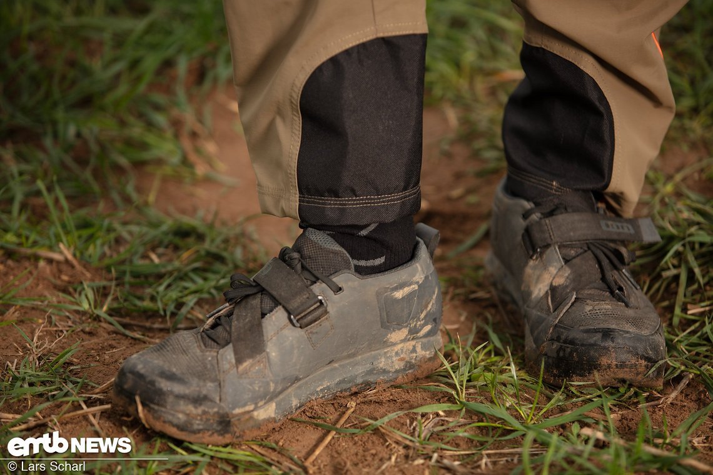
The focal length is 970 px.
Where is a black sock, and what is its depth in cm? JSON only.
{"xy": [374, 244], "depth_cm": 83.0}
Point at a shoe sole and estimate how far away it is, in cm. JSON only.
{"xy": [296, 394], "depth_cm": 80.4}
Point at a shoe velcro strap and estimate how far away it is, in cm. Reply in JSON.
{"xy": [586, 230], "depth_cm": 89.7}
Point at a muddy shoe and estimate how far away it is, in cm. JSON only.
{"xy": [288, 342], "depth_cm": 78.8}
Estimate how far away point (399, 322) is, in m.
0.845
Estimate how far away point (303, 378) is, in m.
0.806
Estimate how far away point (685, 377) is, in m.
0.868
